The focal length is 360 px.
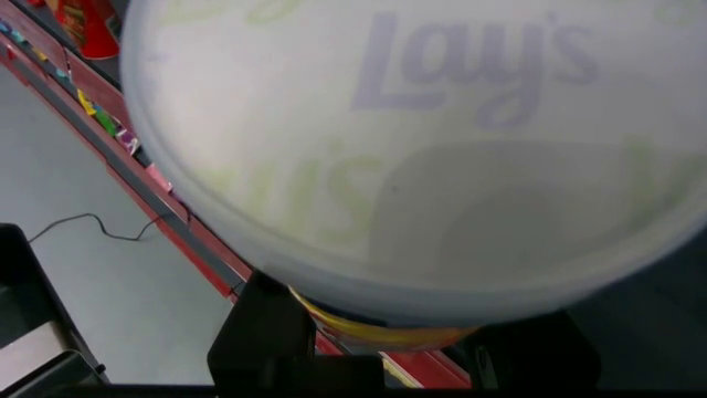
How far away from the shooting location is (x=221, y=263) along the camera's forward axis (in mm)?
1178

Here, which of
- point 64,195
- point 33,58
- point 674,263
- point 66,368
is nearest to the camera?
point 674,263

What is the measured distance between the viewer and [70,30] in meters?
0.444

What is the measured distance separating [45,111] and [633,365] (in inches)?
84.41

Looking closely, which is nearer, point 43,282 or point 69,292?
point 43,282

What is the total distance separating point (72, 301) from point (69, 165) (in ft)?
1.959

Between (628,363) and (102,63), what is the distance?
0.632 meters

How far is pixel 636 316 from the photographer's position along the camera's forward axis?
25.8cm

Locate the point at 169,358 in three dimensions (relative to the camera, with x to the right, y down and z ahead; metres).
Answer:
(-0.555, 0.488, 1.096)

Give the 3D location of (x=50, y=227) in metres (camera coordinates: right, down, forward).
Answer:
(-1.154, 0.110, 1.376)

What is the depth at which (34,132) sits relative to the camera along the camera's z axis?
156.2 cm

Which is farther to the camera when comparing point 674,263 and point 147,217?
point 147,217

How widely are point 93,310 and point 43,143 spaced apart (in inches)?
32.68

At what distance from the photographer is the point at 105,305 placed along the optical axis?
47.34 inches

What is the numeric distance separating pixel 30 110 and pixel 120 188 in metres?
0.661

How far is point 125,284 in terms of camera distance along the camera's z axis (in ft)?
4.062

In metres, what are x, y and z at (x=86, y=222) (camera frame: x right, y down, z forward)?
(-1.018, 0.093, 1.381)

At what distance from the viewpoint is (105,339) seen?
1.143 m

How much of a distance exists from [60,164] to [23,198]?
0.180 m

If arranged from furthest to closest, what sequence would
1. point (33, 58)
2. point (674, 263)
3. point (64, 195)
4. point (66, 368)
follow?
point (64, 195) > point (33, 58) > point (66, 368) > point (674, 263)

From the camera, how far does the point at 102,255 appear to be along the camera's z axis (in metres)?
1.303

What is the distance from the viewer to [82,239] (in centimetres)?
134.3
